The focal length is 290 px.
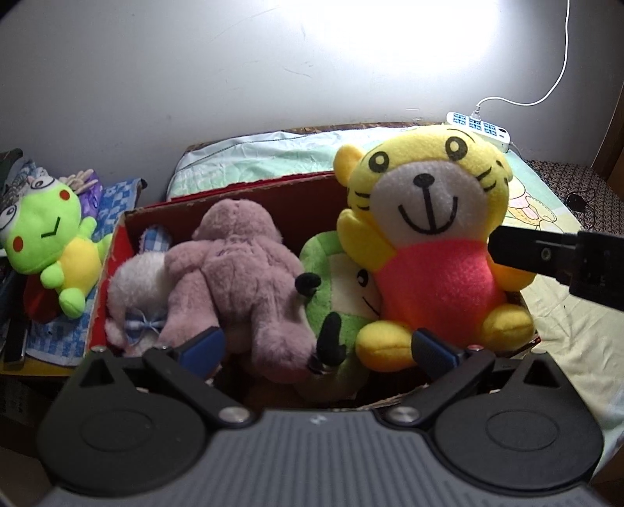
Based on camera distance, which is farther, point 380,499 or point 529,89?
point 529,89

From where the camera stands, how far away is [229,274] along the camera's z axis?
0.571 feet

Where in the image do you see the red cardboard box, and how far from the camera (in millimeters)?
(116, 249), 199 millimeters

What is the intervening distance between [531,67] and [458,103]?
31.5 centimetres

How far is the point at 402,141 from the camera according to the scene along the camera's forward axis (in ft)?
0.60

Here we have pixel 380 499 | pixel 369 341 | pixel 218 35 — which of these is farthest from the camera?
pixel 218 35

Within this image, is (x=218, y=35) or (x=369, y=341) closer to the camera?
(x=369, y=341)

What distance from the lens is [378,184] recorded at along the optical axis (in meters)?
0.18

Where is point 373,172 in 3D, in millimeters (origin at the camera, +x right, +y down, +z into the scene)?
(34, -58, 186)

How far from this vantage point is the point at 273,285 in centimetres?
18.0

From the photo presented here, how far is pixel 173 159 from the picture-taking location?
0.58m

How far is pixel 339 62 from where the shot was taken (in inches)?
20.22

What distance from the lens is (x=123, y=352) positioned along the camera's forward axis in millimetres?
167

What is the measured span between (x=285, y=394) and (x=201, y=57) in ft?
1.94

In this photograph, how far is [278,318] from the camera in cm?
16.7

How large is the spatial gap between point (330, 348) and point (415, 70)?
66.9 centimetres

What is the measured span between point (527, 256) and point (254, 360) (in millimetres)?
147

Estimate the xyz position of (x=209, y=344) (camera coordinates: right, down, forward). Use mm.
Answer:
(-48, 37, 116)
